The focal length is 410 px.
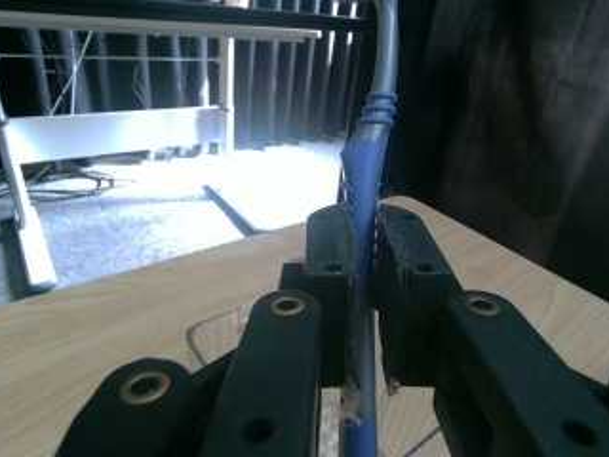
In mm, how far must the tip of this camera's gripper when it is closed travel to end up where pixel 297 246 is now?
357

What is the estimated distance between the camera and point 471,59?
1375 millimetres

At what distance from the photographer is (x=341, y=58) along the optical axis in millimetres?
2501

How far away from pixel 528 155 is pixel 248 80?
1.507 metres

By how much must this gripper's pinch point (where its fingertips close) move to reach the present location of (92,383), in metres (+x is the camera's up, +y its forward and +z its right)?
(-0.099, 0.175, -0.160)

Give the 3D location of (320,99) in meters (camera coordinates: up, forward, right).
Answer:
(0.800, 2.571, 0.103)

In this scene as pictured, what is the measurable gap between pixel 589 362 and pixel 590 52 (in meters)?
1.053

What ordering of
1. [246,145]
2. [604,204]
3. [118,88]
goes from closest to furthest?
[604,204] → [118,88] → [246,145]

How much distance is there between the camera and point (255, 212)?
1.778 m

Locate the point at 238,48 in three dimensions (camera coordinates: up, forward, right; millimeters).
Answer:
(926, 2139, -336)

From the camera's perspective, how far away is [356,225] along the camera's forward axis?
10.7 cm

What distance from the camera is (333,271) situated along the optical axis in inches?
3.22

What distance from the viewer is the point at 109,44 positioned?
64.94 inches

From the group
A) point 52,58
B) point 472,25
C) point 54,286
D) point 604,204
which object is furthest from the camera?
point 52,58

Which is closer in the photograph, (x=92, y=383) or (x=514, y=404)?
(x=514, y=404)

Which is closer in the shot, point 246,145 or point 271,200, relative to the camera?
point 271,200

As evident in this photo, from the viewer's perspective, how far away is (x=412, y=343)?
8.0 cm

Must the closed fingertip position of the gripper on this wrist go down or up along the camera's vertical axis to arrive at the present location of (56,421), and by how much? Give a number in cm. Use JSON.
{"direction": "down", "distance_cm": 11.3}

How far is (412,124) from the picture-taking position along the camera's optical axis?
1.540 meters

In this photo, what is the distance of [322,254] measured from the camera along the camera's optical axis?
0.086 m

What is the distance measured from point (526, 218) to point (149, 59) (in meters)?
1.549

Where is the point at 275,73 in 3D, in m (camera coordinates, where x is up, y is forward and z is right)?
(0.861, 2.299, -0.161)

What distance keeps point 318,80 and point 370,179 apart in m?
2.547

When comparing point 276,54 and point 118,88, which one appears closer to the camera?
point 118,88

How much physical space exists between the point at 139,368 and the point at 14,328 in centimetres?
33.4

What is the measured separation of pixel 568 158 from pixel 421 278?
1342mm

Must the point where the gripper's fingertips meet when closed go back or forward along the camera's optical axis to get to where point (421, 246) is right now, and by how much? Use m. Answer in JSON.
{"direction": "back", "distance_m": 0.026}
